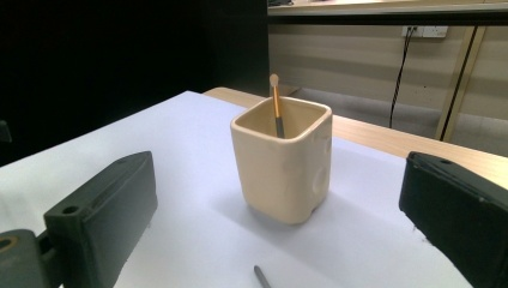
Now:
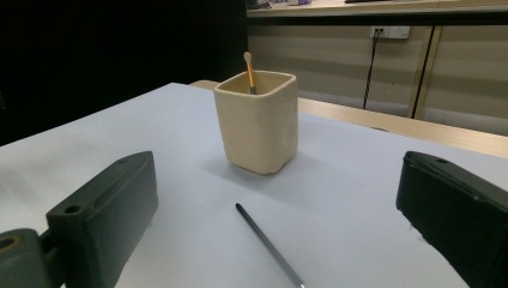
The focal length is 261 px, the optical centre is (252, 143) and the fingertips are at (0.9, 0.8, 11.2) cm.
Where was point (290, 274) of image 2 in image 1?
out of view
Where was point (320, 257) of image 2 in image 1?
out of view
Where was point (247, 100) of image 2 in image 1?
[272, 143]
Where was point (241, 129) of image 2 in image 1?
[263, 174]
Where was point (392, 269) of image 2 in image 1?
out of view
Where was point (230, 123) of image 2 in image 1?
[250, 165]
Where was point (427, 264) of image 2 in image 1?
out of view
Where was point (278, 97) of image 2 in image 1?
[310, 139]
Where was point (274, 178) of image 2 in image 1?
[301, 229]
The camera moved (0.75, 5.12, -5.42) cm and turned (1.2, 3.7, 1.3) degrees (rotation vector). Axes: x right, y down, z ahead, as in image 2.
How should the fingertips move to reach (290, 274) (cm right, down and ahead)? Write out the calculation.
Same point in image 1: out of view, so can't triangulate
Depth by eye ≈ 21.6 cm
Right of the camera = (x - centre x) * depth / focal length = (290 - 252) * 21.6 / 261 = 3.1 cm
Down from the camera = (y - centre y) * depth / focal length = (274 - 143) * 21.6 / 261 = 10.8 cm
From the fingertips = (right, down, depth) - fingertips = (3.1, 10.8, 21.6) - (0.9, 0.8, 11.2) = (2.2, 10.0, 10.4) cm
Between the fingers? no
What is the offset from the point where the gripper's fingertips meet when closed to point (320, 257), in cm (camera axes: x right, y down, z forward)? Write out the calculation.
Same point in image 1: out of view, so can't triangulate
Depth by eye ≈ 22.7 cm
Right of the camera = (x - centre x) * depth / focal length = (320 - 252) * 22.7 / 261 = 5.9 cm
Down from the camera = (y - centre y) * depth / focal length = (257 - 143) * 22.7 / 261 = 9.9 cm
From the fingertips = (right, down, depth) - fingertips = (5.9, 9.9, 22.7) - (0.9, 0.8, 11.2) = (5.0, 9.1, 11.5) cm
Between the fingers? no
